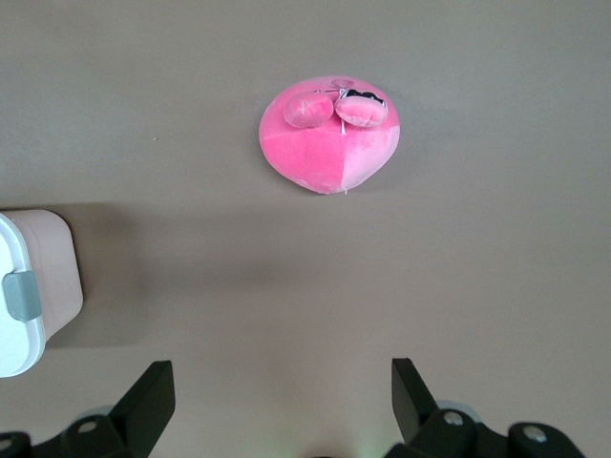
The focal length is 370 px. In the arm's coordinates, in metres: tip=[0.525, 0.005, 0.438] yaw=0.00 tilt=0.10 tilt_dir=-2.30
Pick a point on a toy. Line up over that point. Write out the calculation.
Toy: at (329, 129)
Spot straight below the gripper: (315, 216)
Error right in the picture ≈ 0.022 m
Error up in the picture ≈ 0.124 m
Picture right, in the arm's axes = (cos(yaw), sin(yaw)) = (cos(0.00), sin(0.00)) = (1.000, 0.000)
Picture up, in the arm's axes = (-sin(yaw), cos(yaw)) = (0.000, 1.000)
Move = error right × picture right + error up × picture up = 0.022 × (1.000, 0.000) + 0.124 × (0.000, 1.000) = (0.022, 0.124) m
Target = tip + move = (0.525, 0.005) + (0.022, 0.124) = (0.547, 0.129) m
Distance to move = √(0.022² + 0.124²) = 0.126 m
Lined up before the move (within 0.02 m)? 0.126 ≥ 0.02, so no
